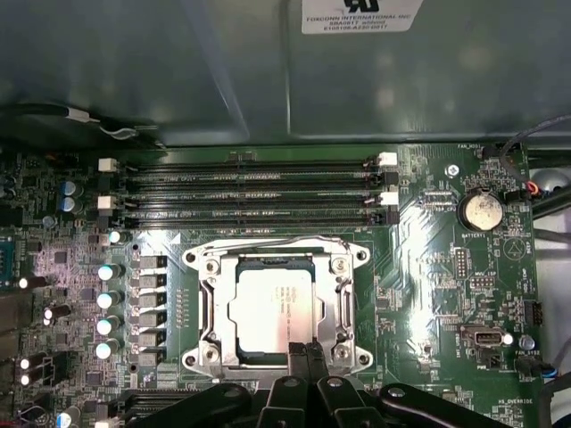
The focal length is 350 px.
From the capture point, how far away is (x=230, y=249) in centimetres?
19.1

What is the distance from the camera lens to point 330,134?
0.625 ft

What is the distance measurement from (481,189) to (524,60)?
87 millimetres

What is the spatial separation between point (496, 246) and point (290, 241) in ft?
0.375

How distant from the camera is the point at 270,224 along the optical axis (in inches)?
7.67

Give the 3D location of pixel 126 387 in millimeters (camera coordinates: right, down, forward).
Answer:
(-88, 93, 192)

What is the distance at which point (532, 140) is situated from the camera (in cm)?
19.7

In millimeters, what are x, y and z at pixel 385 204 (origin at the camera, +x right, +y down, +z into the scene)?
(51, -7, 181)

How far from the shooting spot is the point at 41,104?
0.148 metres

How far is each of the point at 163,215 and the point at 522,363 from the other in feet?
0.684

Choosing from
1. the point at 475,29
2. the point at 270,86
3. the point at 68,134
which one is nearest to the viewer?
the point at 475,29

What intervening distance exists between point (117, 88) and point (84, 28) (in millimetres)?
39

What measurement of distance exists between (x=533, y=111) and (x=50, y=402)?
287mm

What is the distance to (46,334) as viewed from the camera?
19.5 centimetres

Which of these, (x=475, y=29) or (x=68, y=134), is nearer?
(x=475, y=29)

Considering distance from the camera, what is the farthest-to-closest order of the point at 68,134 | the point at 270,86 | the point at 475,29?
the point at 68,134 > the point at 270,86 > the point at 475,29

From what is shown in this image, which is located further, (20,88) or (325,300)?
(325,300)

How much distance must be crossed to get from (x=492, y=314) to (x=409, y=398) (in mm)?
117

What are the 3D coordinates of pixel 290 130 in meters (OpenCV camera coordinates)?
(0.002, -0.046, 0.183)

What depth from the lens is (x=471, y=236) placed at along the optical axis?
0.194 meters

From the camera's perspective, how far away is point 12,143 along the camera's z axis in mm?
167

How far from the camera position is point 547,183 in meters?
0.210
